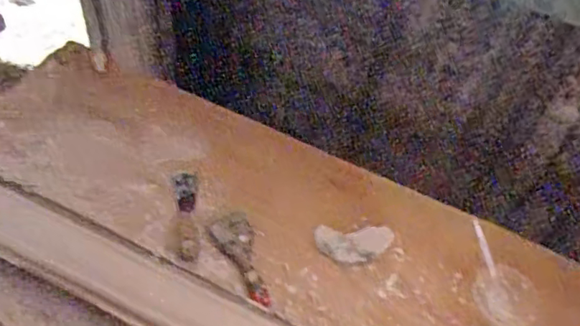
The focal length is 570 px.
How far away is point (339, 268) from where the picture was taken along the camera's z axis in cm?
88.0

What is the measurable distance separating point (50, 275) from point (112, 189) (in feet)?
0.60

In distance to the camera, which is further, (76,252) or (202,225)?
(202,225)

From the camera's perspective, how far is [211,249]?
859 mm

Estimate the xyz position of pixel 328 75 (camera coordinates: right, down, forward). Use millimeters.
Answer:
(75, -171, 1120)

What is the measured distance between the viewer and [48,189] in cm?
88.5

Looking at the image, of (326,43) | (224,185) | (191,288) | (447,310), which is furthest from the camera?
(326,43)

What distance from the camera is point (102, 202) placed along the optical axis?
0.89 metres

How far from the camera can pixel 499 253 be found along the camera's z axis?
0.90 metres

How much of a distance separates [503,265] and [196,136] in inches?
21.60

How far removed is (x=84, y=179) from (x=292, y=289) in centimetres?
37.3

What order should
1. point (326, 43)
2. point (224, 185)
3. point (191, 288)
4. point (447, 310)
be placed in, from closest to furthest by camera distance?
1. point (191, 288)
2. point (447, 310)
3. point (224, 185)
4. point (326, 43)

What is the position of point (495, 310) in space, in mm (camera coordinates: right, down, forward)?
(307, 220, 854)

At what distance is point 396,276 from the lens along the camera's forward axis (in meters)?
0.88

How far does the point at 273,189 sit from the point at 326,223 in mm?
105

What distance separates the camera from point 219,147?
0.98 metres

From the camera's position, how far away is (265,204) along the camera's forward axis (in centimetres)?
93.0

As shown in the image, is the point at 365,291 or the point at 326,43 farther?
the point at 326,43

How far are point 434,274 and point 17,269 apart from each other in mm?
602

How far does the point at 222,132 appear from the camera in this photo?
1002 mm

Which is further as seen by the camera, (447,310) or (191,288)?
(447,310)

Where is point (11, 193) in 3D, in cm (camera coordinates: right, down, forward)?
(-40.7, 4.5, 83.9)

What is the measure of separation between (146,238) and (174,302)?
137 millimetres
